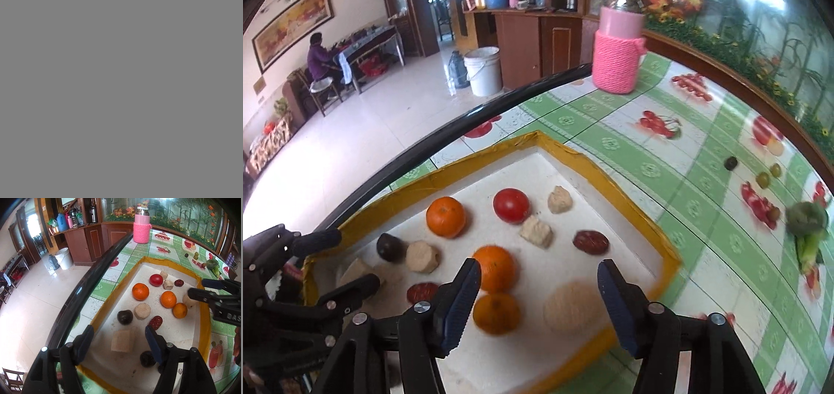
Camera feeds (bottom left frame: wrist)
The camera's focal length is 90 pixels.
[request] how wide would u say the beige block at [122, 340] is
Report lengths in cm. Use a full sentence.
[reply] Side to side, the width of the beige block at [122, 340] is about 3.2 cm.
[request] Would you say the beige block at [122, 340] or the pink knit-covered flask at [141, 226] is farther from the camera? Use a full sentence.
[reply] Between the pink knit-covered flask at [141, 226] and the beige block at [122, 340], the one that lies farther from the camera is the pink knit-covered flask.
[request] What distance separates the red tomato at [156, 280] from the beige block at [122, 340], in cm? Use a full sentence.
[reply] The segment joining the red tomato at [156, 280] and the beige block at [122, 340] has a length of 15.0 cm.
